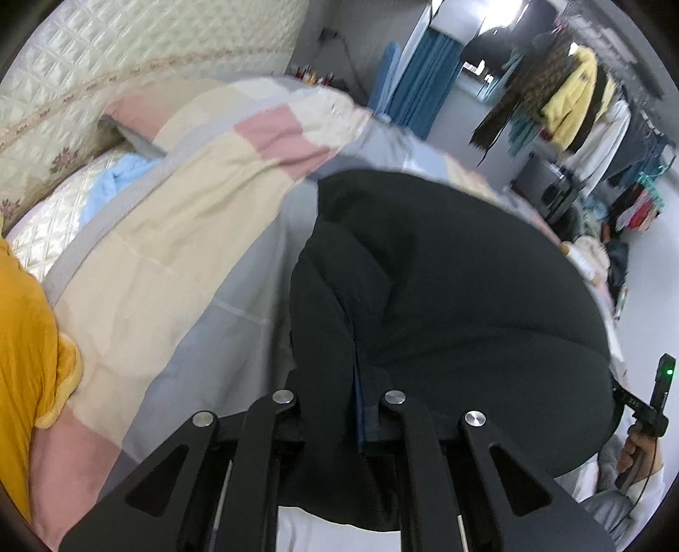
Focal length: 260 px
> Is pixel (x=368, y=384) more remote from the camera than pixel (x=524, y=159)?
No.
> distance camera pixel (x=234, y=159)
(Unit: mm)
337
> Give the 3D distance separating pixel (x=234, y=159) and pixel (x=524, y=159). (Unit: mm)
2463
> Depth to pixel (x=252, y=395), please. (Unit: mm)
184
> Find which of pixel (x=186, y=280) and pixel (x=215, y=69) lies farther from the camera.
pixel (x=215, y=69)
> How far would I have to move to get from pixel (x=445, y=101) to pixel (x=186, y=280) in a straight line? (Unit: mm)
2258
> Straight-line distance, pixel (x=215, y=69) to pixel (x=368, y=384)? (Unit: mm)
798
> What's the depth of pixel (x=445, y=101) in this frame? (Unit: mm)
1620
